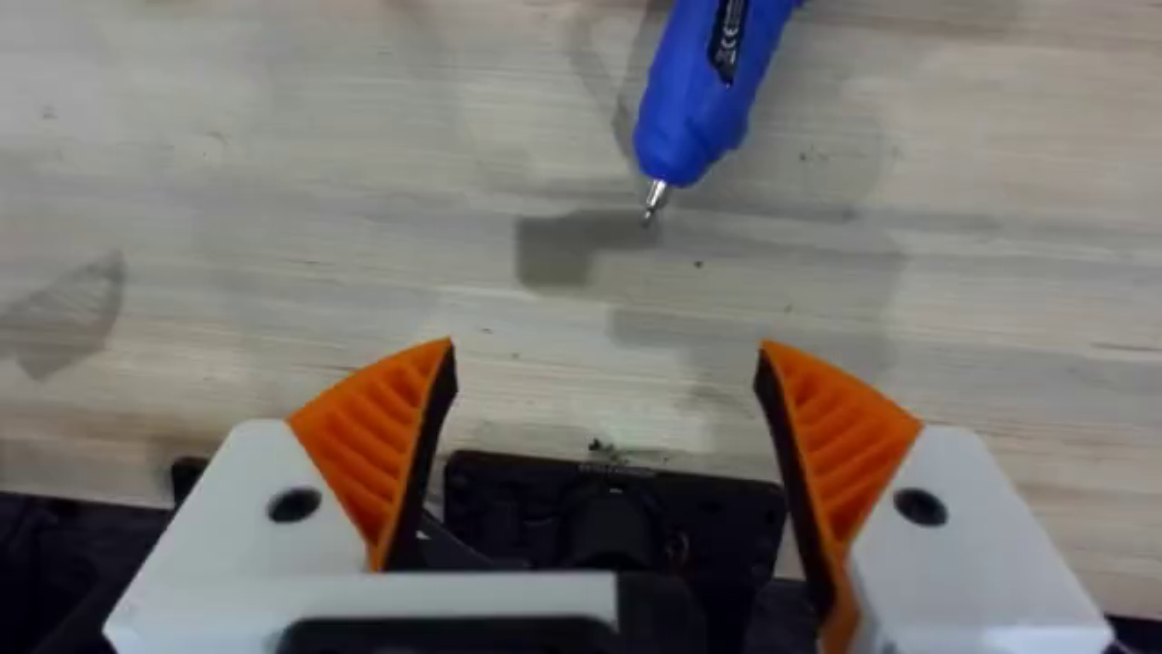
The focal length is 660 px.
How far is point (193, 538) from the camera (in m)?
0.107
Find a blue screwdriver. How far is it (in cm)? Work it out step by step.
Position in the image: (719, 37)
Opposite edges: (649, 82), (747, 122)
Size in pixels = sqrt((747 - 649)**2 + (122 - 82)**2) = 106 px
Physical size ~ 4.5 cm
Distance from the camera = focal length * physical size / size in pixels = 660 * 4.5 / 106 = 28.0 cm
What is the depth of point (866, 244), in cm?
33.7
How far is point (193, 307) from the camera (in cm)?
37.1
